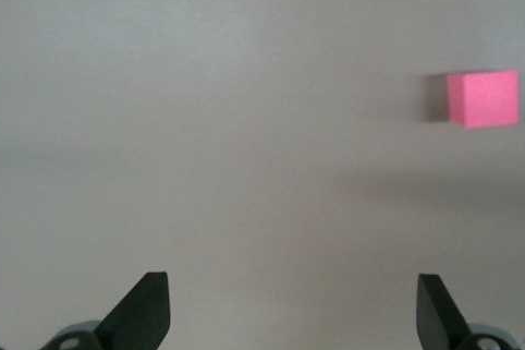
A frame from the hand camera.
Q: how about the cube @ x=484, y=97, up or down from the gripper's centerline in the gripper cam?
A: up
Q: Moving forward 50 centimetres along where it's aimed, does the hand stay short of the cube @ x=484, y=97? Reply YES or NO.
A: NO
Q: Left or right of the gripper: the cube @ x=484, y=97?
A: right
